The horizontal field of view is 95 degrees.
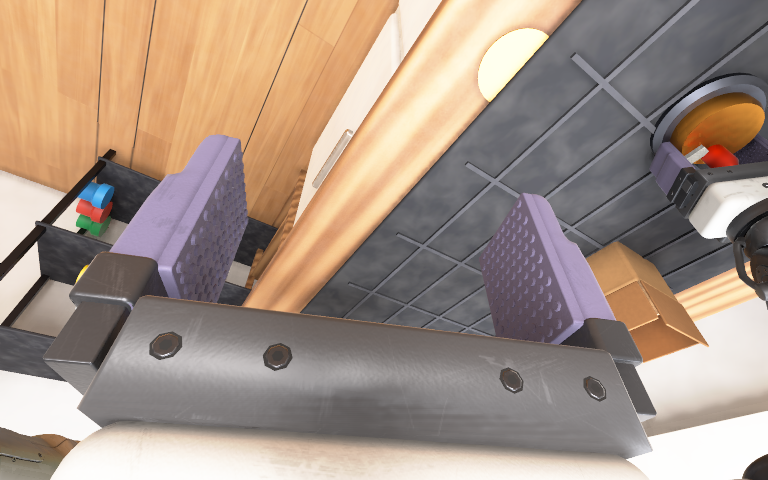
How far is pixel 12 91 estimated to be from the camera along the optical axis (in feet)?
4.247

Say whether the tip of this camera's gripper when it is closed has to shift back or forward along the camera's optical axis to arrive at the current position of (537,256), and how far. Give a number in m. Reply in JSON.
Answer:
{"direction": "back", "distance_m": 0.023}

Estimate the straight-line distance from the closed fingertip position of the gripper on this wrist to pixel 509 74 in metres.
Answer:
0.323

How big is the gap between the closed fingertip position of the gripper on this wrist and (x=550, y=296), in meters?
0.064

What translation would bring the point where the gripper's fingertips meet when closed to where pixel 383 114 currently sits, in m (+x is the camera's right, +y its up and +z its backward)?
(0.001, 0.135, -0.283)

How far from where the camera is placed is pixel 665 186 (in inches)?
15.99

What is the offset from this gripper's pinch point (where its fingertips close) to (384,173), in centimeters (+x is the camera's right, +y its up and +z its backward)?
(0.3, 7.7, -34.5)

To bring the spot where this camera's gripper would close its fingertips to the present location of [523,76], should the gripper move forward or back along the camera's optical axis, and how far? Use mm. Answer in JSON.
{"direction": "forward", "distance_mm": 238}

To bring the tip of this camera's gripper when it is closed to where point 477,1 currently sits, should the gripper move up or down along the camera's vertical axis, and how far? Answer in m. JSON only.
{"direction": "up", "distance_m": 0.211}

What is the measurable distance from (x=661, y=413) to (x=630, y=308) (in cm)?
164.6

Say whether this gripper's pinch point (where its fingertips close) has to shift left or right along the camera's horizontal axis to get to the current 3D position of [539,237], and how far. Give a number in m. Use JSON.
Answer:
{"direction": "right", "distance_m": 0.050}

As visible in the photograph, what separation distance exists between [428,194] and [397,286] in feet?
0.724

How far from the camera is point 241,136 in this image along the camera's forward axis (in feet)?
4.674

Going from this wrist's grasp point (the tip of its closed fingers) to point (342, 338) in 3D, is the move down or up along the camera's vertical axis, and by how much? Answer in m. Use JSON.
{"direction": "down", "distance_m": 0.030}

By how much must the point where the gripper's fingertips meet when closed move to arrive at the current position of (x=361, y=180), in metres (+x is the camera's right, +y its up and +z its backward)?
(-0.029, 0.070, -0.353)

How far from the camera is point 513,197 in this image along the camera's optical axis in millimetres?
489

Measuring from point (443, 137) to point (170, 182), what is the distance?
384mm

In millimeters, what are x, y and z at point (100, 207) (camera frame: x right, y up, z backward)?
(-1147, 131, -1429)

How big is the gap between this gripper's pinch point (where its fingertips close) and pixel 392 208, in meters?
0.393

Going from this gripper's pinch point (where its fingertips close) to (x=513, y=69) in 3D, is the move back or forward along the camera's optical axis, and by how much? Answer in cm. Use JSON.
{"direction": "forward", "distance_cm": 24.0}
